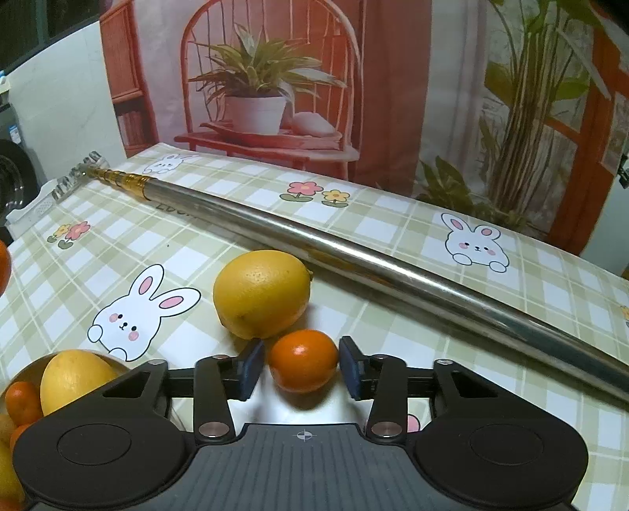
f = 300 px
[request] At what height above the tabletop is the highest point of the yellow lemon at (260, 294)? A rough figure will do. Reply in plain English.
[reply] Measured up from the tabletop, the highest point of the yellow lemon at (260, 294) is at 5 centimeters.
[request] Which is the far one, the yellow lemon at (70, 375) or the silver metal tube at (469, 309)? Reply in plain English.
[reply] From the camera's viewpoint, the farther of the yellow lemon at (70, 375) and the silver metal tube at (469, 309) is the silver metal tube.
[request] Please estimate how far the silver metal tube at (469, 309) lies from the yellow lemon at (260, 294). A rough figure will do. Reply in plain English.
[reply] The real-world distance between the silver metal tube at (469, 309) and the yellow lemon at (260, 294) is approximately 13 centimeters.
